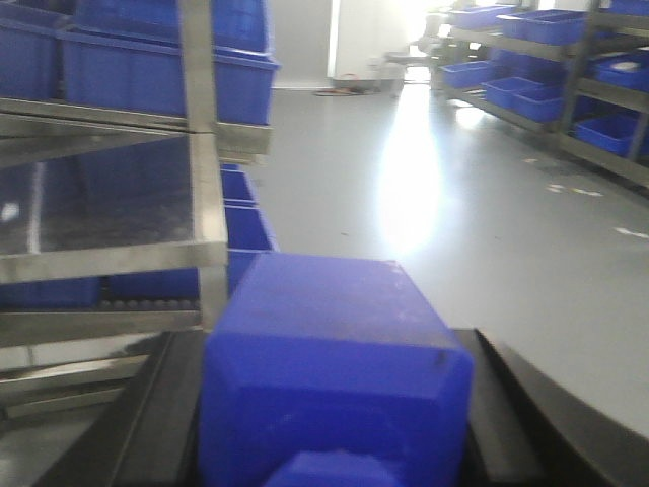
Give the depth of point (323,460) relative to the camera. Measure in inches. 2.8in
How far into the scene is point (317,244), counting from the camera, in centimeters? 244.0cm
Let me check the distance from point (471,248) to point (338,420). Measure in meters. 2.466m
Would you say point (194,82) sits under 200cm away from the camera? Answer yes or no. yes
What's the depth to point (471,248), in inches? 95.7in
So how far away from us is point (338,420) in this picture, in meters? 0.071m
